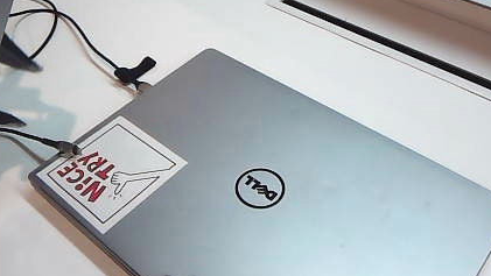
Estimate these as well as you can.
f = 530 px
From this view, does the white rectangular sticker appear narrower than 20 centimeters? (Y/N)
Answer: Y
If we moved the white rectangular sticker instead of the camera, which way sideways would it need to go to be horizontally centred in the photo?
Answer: right
